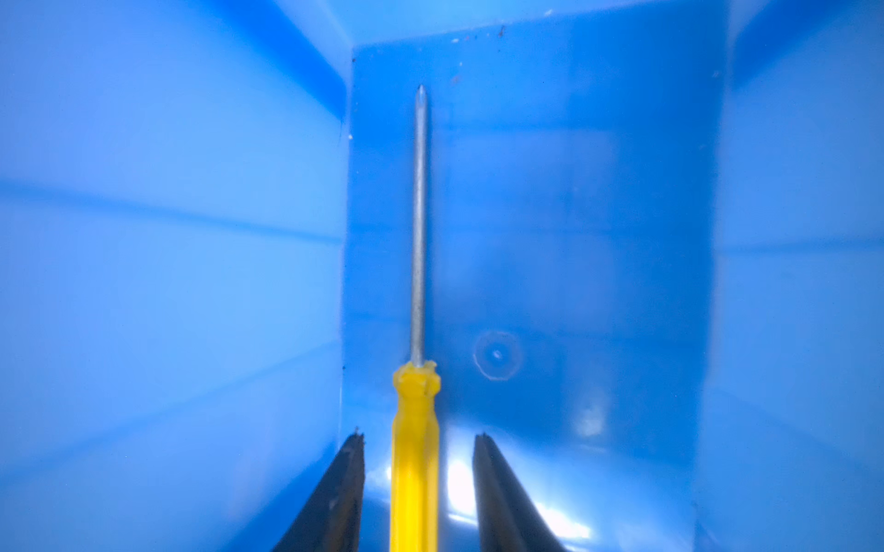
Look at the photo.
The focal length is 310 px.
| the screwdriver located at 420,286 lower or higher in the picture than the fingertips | higher |
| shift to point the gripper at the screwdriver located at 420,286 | 0.0 centimeters left / 3.1 centimeters up |
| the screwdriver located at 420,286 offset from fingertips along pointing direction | 4.2 centimeters |
